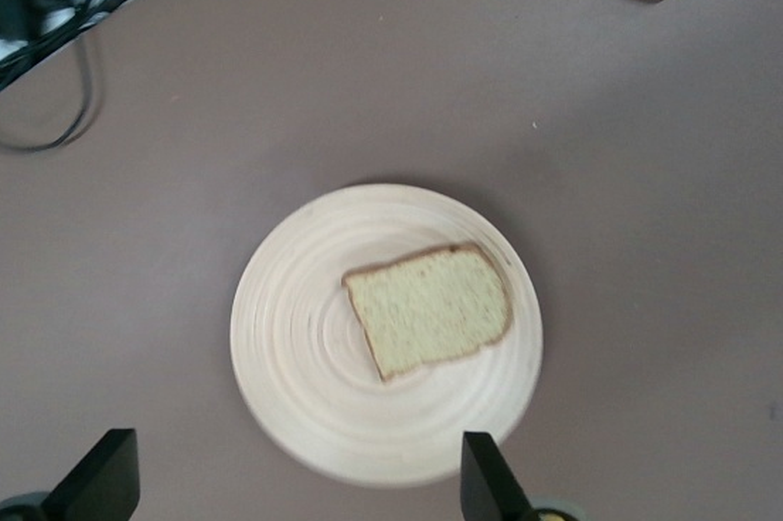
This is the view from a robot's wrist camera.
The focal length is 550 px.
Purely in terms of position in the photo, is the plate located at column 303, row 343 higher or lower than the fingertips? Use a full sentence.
The plate located at column 303, row 343 is higher in the photo.
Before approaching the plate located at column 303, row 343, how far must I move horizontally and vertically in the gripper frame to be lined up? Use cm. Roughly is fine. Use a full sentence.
The sideways and vertical offset from the gripper's axis to the plate located at column 303, row 343 is 2 cm left and 6 cm down.
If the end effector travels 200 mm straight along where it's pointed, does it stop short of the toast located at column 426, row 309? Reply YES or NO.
YES
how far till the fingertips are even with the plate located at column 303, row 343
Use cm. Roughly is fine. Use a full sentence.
Projected onto the approach axis, the distance from the fingertips to the plate located at column 303, row 343 comes to 41 cm.
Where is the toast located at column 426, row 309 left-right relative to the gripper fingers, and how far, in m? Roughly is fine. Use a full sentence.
Relative to the jaws, the side-to-side position of the toast located at column 426, row 309 is 0.10 m right.
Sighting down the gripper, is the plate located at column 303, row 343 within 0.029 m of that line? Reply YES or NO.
NO
